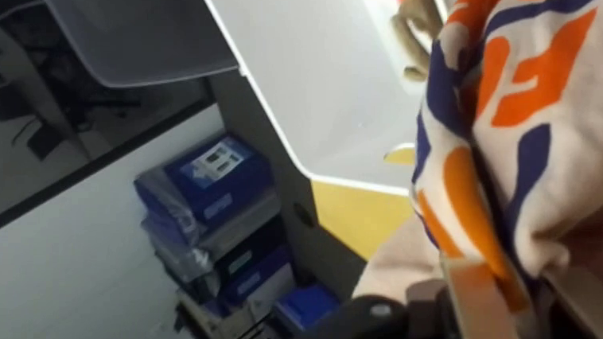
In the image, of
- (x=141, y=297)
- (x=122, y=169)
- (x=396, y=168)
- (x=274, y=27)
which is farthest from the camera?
(x=141, y=297)

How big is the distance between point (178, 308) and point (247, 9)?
5350 mm

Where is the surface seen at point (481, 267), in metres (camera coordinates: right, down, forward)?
(0.038, 0.021, 0.119)

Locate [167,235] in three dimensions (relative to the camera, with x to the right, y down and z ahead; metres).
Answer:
(-1.089, 0.553, 5.001)

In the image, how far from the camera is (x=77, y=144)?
183.71 inches

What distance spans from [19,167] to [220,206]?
1.416m

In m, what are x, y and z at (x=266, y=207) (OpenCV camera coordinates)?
(-0.277, 0.317, 4.929)

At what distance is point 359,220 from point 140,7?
51.0cm

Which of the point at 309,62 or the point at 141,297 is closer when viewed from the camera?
the point at 309,62

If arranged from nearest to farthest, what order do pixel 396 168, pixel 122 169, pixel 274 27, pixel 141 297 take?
1. pixel 396 168
2. pixel 274 27
3. pixel 122 169
4. pixel 141 297

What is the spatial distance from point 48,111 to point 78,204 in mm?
700

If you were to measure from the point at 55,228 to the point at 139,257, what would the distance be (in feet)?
2.715

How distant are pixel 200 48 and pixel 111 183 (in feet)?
12.230

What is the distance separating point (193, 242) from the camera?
184.57 inches

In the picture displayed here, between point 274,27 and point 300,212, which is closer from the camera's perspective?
point 274,27

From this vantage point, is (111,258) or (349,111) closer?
(349,111)

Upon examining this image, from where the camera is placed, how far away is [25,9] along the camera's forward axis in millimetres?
4164

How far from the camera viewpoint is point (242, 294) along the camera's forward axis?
17.508ft

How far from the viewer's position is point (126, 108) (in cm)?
475.8

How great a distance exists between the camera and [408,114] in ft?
2.001

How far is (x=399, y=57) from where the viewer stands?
63.8cm

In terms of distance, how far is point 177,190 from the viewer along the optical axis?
4.634m

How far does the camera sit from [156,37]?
39.72 inches
